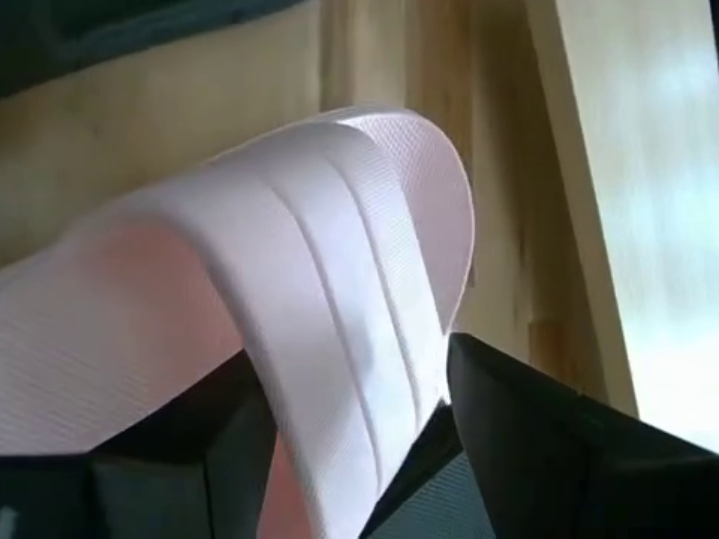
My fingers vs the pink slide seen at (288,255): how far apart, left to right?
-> left: 0.7 inches
